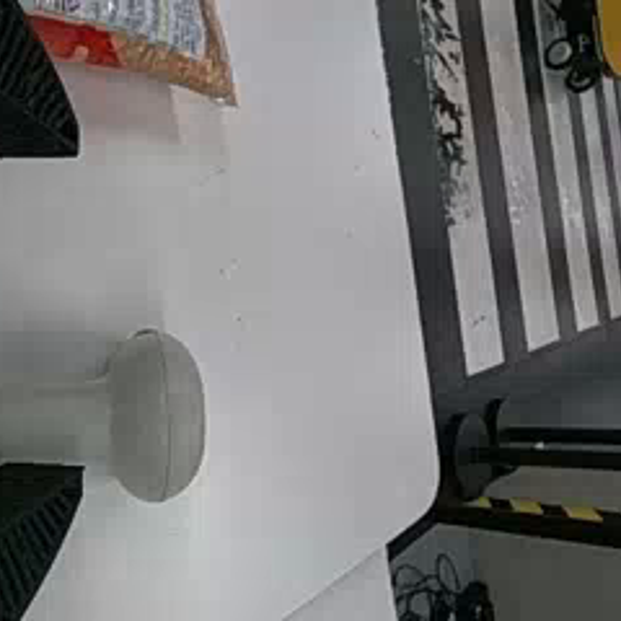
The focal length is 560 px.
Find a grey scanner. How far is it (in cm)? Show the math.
Location: (159, 415)
Edges: (154, 329), (159, 500)
Size in pixels = √((159 − 154)² + (500 − 329)²) = 171 px
Physical size ≈ 6.3 cm
Distance from the camera = focal length × physical size ÷ size in pixels = 560 × 6.3 ÷ 171 = 20.6 cm
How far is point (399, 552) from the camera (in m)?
1.787
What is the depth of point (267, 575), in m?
0.327
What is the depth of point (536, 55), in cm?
349.5
